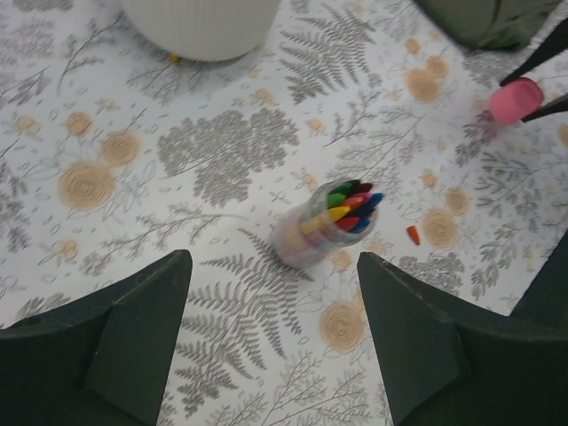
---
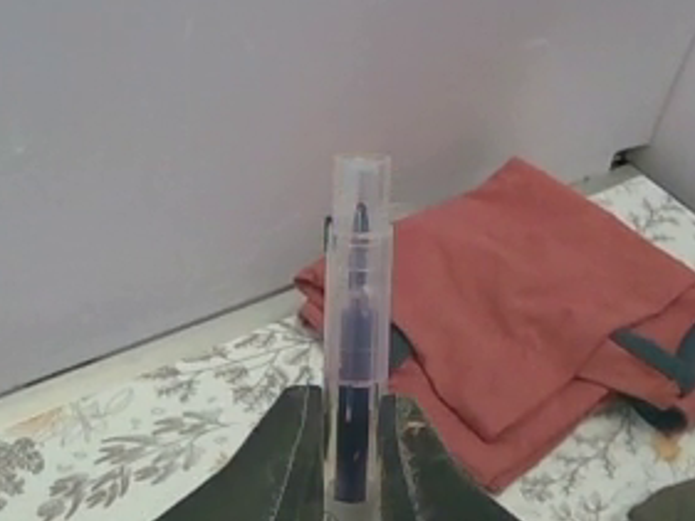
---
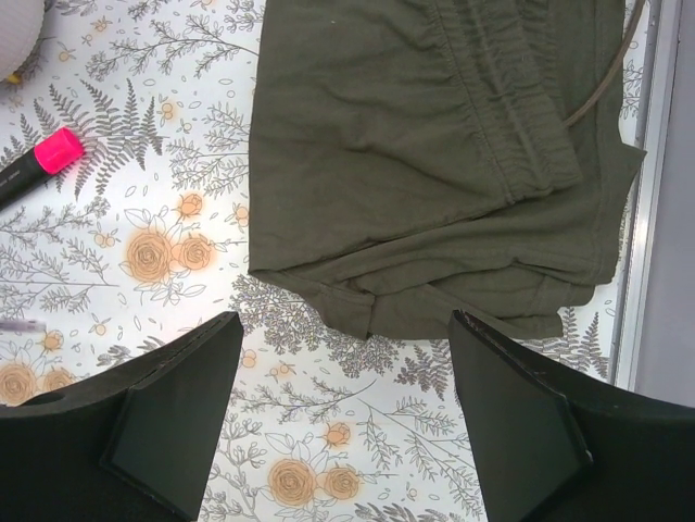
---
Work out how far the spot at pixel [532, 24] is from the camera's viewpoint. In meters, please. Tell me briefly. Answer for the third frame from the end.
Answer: Depth: 0.461 m.
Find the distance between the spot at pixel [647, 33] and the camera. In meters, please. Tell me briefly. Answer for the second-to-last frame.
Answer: Looks like 0.715 m.
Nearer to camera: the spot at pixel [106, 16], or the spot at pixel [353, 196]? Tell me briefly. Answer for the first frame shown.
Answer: The spot at pixel [353, 196], it seems.
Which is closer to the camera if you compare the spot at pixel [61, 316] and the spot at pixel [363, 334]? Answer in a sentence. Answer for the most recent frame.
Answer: The spot at pixel [363, 334] is closer.
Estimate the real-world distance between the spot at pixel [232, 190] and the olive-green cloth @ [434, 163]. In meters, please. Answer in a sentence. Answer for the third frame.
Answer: It's about 0.162 m.
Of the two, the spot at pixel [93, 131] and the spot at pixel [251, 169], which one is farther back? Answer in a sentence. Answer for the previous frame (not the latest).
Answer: The spot at pixel [251, 169] is farther.
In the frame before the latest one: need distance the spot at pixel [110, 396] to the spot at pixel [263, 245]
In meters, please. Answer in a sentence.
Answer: They're about 0.137 m apart.
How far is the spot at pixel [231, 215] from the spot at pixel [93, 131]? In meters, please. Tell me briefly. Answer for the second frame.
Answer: approx 0.115 m
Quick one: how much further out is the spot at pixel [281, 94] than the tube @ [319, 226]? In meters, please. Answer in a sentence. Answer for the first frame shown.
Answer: It's 0.135 m deeper.
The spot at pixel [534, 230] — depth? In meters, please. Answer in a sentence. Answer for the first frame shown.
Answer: I'd estimate 0.384 m.
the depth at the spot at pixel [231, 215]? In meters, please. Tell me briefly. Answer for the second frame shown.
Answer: Approximately 0.561 m.
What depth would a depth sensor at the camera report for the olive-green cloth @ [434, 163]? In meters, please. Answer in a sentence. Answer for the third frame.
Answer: Its depth is about 0.294 m.
